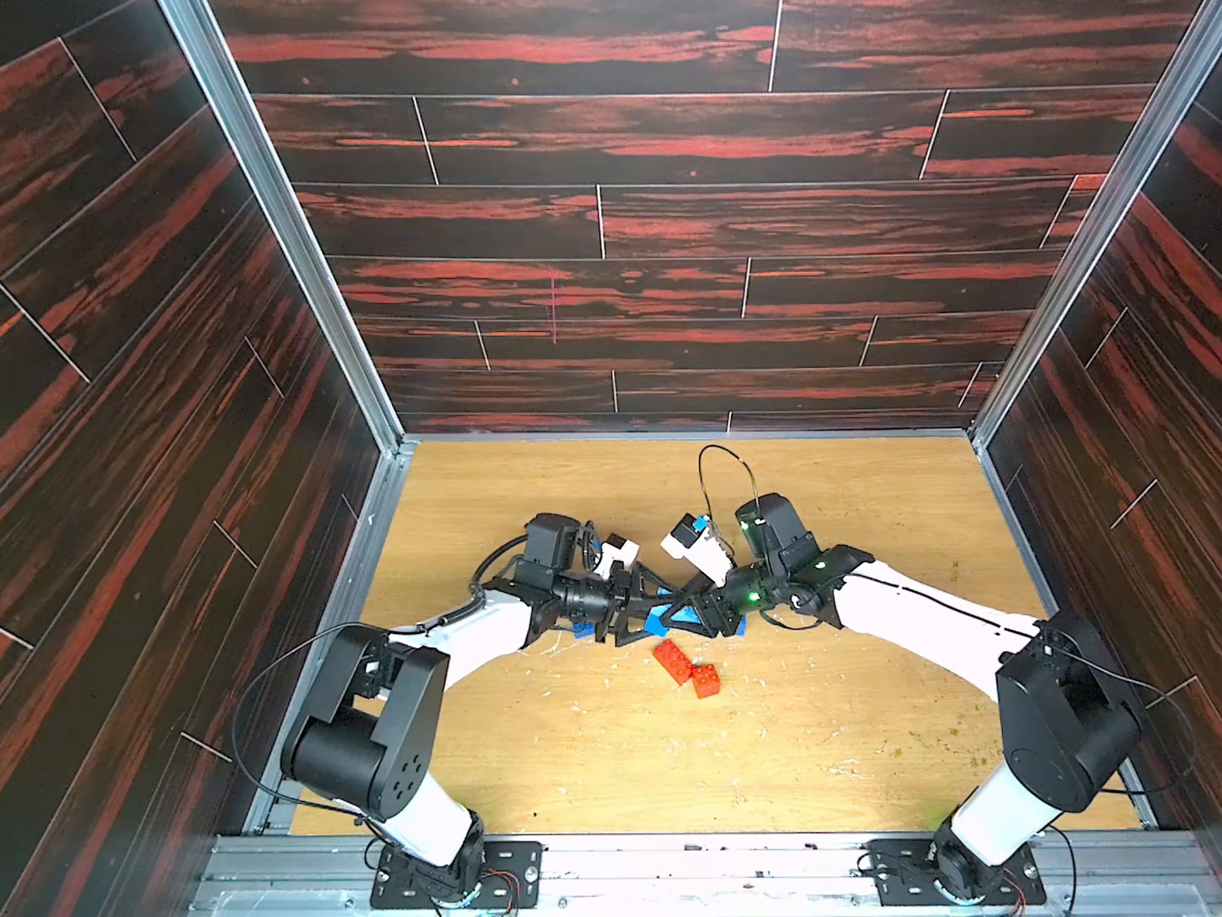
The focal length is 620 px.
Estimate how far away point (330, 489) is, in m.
1.041
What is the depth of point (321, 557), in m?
1.026
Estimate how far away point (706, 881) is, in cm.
76.1
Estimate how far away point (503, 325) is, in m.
1.047
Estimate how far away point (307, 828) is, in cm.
79.5
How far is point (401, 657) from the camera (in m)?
0.507
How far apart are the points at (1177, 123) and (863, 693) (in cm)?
85.9
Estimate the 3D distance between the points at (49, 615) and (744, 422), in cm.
101.8
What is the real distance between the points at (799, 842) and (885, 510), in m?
0.581
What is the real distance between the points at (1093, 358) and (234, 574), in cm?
127.0
